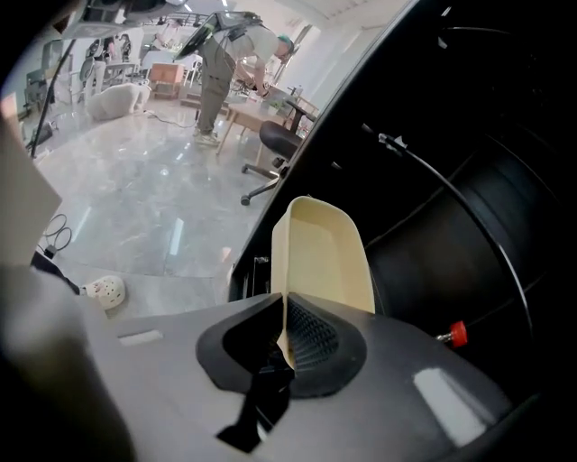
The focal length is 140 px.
Depth to the spot at pixel (186, 309), please. Answer in centimeters.
Answer:
40
Could you tell me how far apart the spot at pixel (244, 108) and the spot at pixel (186, 309) really are, in centimeters?
Answer:
145
Would you say the spot at pixel (250, 173) lies more than 50 centimetres from where the camera is? (yes/no)
Answer:
yes
